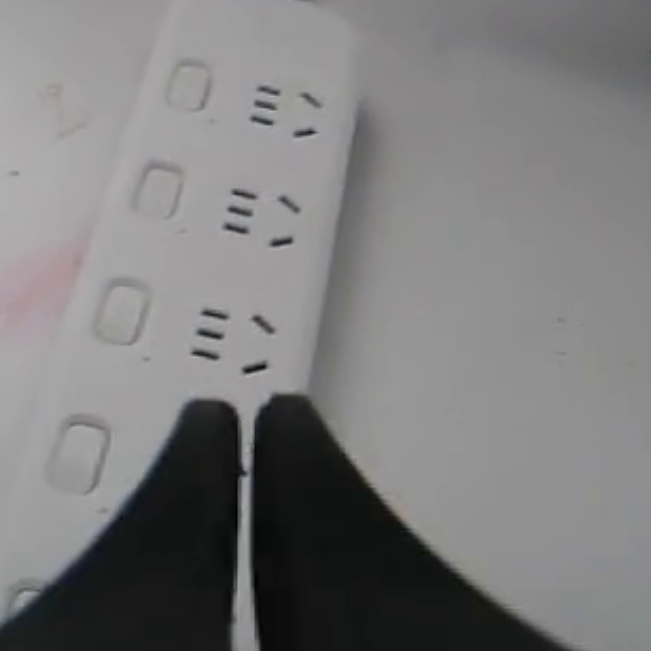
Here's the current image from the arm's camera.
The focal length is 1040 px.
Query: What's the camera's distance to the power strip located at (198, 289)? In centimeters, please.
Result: Roughly 28.8 cm
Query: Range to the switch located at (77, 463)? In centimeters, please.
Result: Roughly 25.6 cm
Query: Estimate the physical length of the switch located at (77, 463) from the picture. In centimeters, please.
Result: Roughly 1.8 cm
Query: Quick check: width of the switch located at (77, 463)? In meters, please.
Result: Roughly 0.012 m
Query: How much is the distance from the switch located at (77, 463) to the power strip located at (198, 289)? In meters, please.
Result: Roughly 0.059 m
